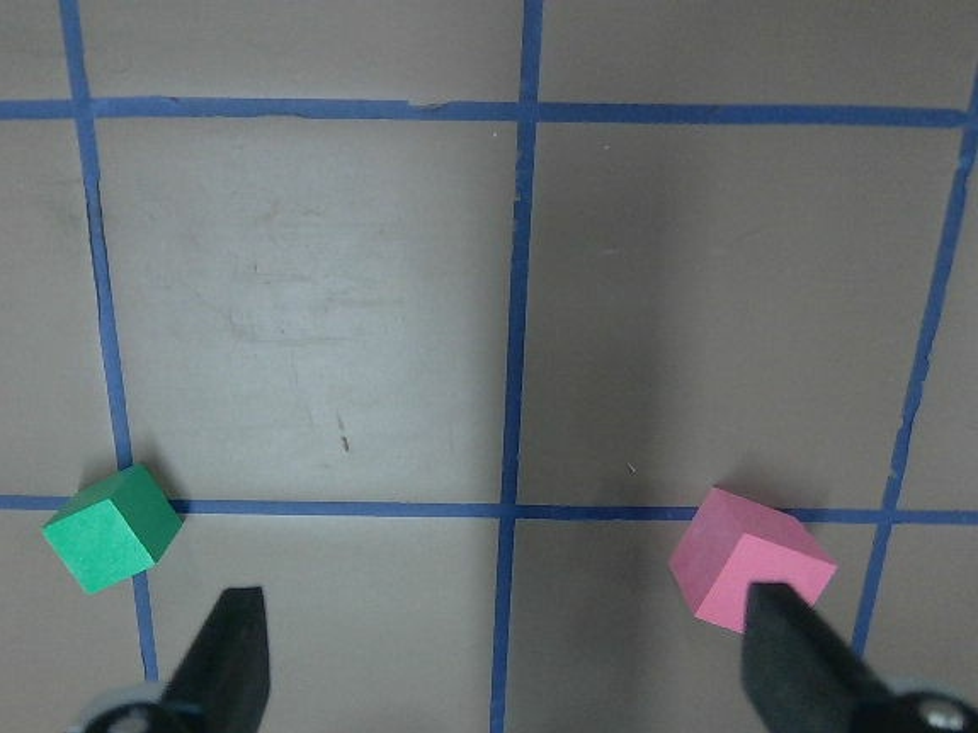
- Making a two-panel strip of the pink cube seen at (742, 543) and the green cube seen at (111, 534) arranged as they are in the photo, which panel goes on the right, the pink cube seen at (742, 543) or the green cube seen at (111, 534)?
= the pink cube
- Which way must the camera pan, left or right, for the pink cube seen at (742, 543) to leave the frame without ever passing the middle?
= left
